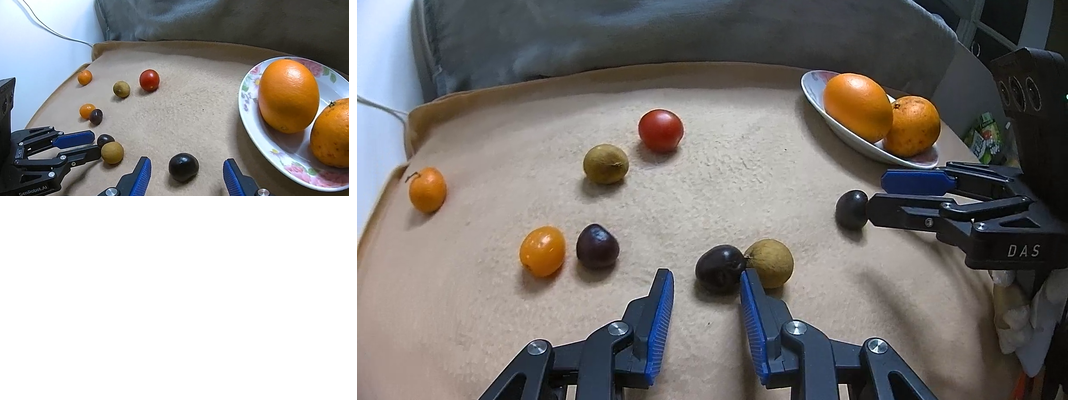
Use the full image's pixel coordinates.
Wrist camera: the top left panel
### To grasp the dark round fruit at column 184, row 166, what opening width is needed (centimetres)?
2.6 cm.

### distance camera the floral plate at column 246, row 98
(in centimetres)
15.5 cm.

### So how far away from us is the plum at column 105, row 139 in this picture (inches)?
6.8 in.

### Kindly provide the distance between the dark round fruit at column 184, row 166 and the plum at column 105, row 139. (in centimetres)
10.3 cm.

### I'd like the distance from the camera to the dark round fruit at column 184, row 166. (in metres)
0.132 m.

